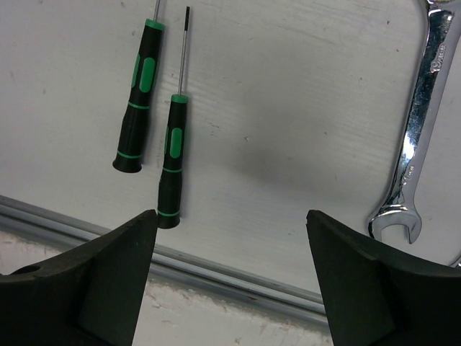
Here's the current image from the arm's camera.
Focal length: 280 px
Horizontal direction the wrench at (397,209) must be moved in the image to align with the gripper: left.
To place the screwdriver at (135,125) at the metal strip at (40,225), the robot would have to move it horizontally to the left in the image.
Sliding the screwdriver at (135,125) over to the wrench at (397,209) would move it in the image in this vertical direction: down.
